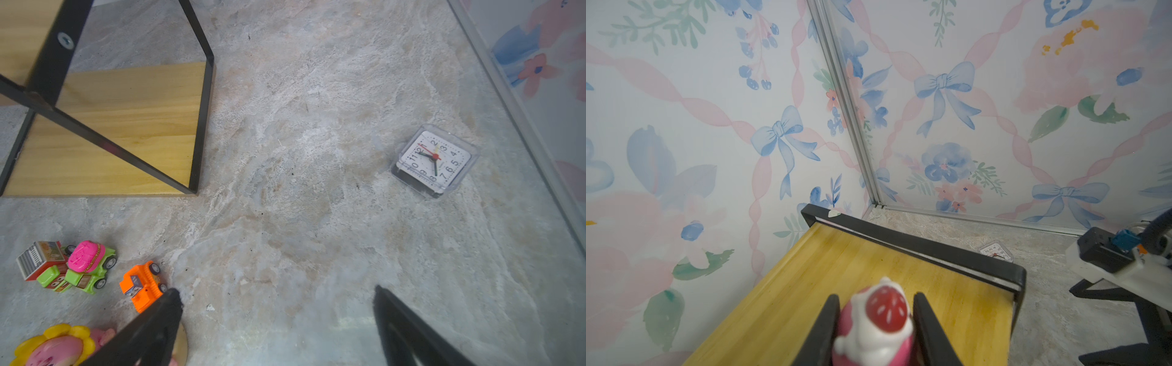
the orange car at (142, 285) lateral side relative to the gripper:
left
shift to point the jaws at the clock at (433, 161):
16.4 cm right, 1.1 cm up
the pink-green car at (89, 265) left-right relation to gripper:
left
